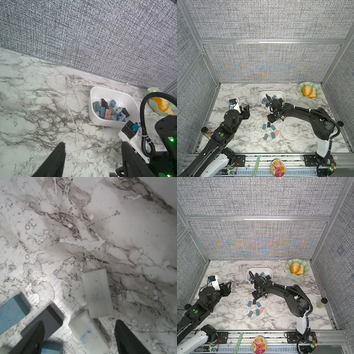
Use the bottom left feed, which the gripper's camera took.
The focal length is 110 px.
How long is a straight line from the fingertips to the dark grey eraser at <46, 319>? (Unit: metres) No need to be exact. about 0.05 m
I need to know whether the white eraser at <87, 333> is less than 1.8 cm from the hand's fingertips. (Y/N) N
